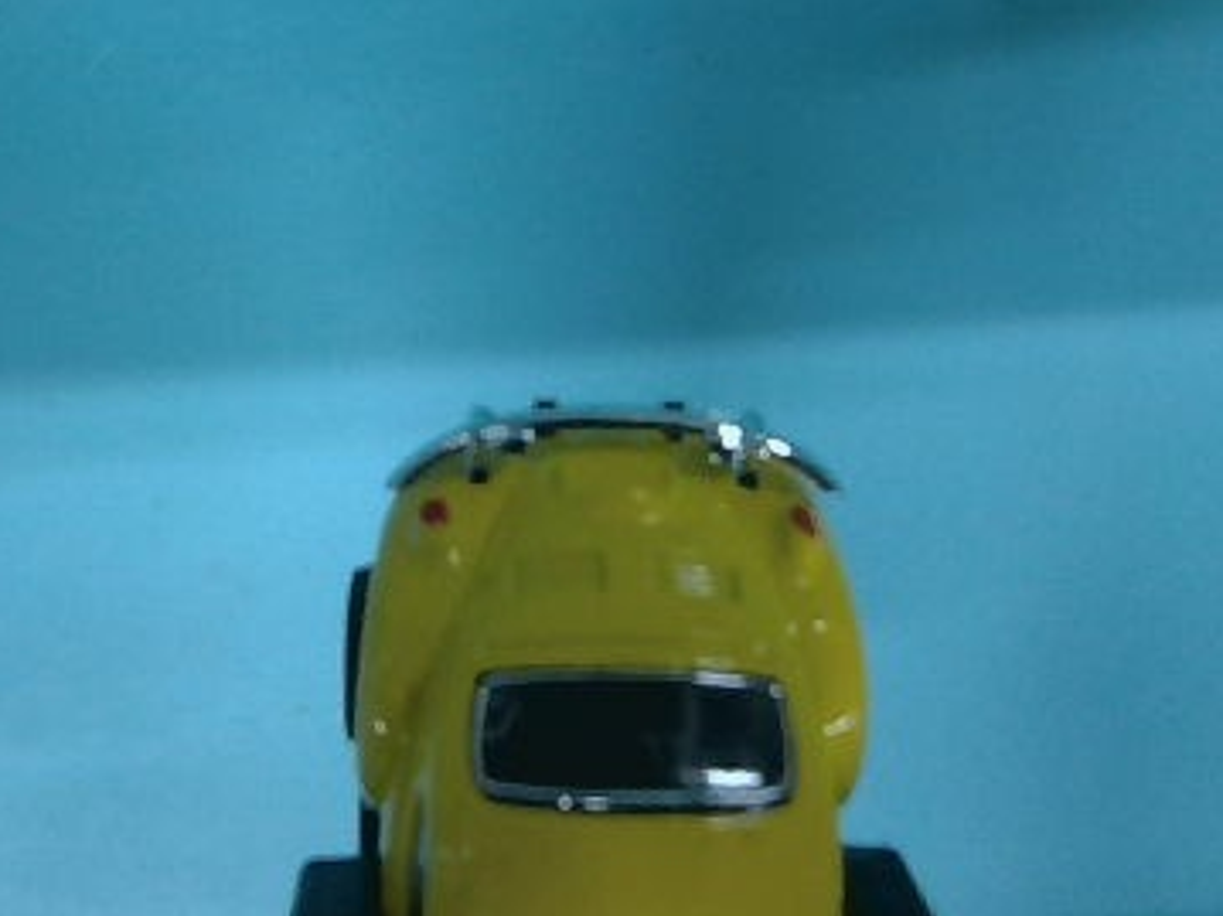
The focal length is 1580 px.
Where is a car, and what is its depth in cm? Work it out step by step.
Location: (604, 665)
Edges: (362, 798), (846, 798)
Size in pixels = 846 - 362 = 484 px
Real size: about 4.3 cm
Distance from the camera = focal length * real size / size in pixels = 1580 * 4.3 / 484 = 14.0 cm
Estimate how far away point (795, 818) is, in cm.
13.4
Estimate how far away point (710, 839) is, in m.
0.13
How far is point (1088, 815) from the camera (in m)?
0.24
